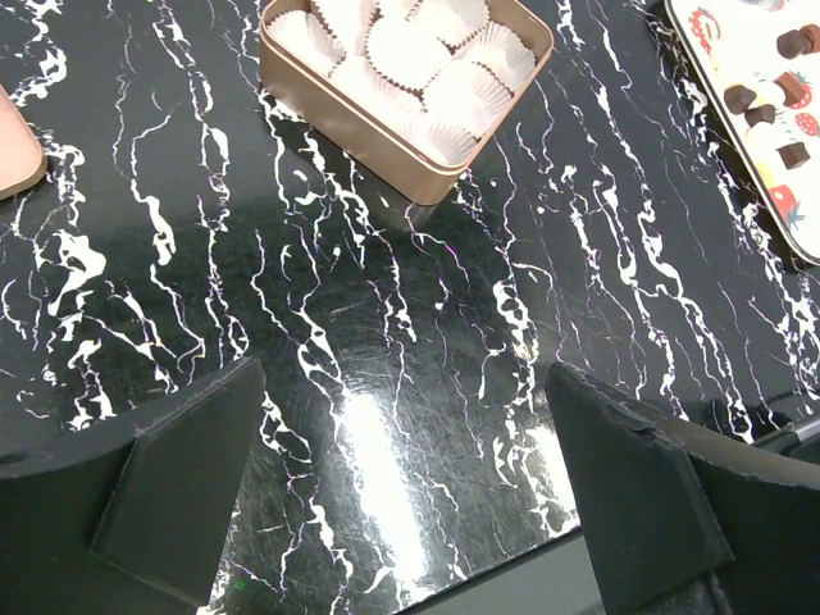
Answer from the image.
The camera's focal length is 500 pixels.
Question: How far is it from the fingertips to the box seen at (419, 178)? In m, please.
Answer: 0.262

